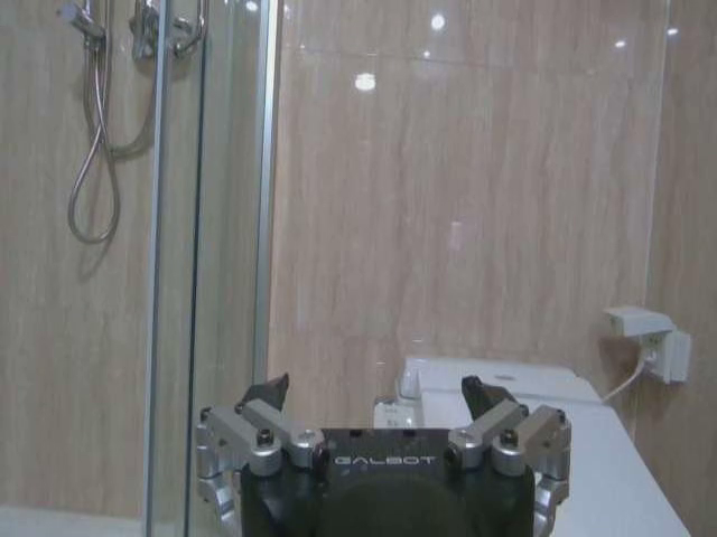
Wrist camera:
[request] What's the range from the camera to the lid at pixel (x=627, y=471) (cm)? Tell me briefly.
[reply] From the viewpoint of this photo, the lid at pixel (x=627, y=471) is 62.4 cm away.
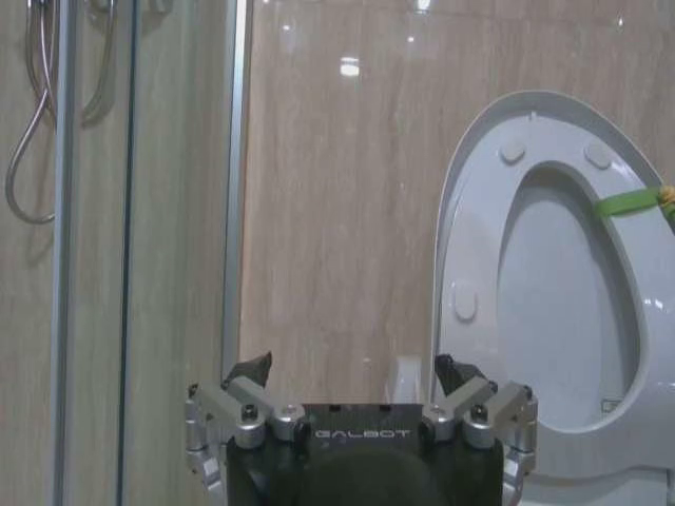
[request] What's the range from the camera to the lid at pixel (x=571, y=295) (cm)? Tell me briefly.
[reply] From the viewpoint of this photo, the lid at pixel (x=571, y=295) is 55.1 cm away.
